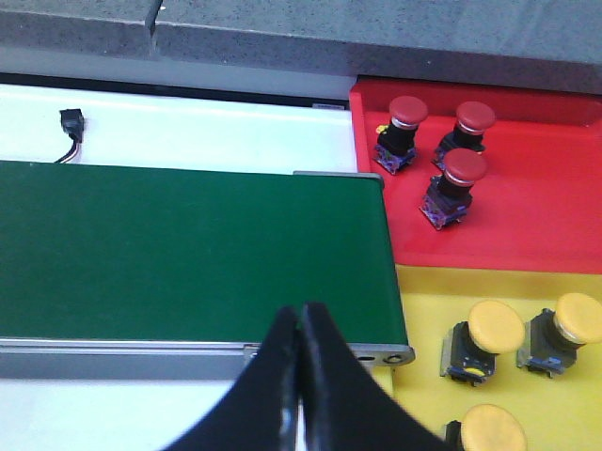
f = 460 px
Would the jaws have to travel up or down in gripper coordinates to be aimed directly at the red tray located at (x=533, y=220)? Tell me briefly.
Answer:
Move the gripper down.
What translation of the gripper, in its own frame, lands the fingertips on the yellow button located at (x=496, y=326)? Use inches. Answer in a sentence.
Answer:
Shift 5.0 in to the right, 4.2 in down and 6.6 in forward.
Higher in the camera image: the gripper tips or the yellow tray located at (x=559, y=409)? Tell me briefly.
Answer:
In the camera image, the gripper tips appear higher than the yellow tray located at (x=559, y=409).
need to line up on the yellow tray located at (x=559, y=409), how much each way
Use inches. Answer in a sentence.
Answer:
In the wrist camera view, aligning the jaws with the yellow tray located at (x=559, y=409) takes a move of 7.7 in to the right and 7.6 in down.
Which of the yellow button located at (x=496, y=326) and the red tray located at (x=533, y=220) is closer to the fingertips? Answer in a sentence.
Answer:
From the fingertips, the nearer of the red tray located at (x=533, y=220) and the yellow button located at (x=496, y=326) is the yellow button.
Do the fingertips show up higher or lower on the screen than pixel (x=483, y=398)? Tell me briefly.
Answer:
The fingertips are higher in the picture.
